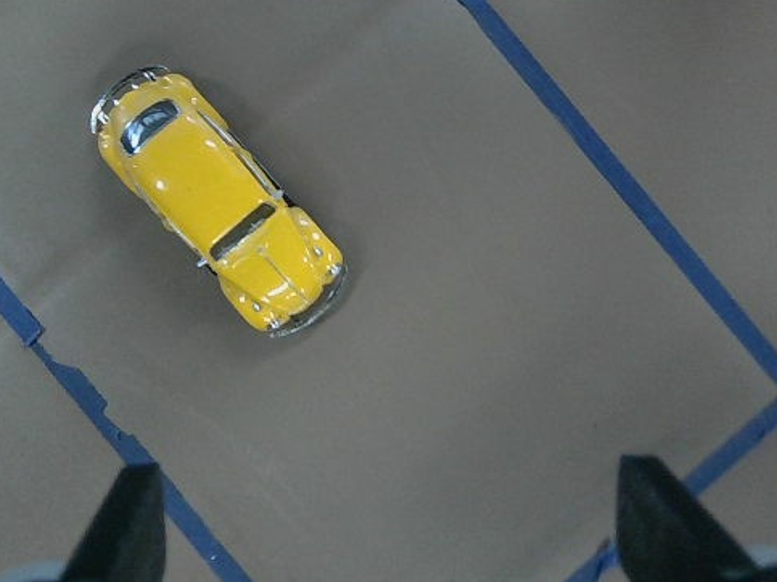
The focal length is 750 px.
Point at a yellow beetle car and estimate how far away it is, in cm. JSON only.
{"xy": [168, 143], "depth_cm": 28.8}
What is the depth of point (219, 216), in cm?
28.7
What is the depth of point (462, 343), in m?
0.328
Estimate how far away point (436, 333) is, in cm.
32.8
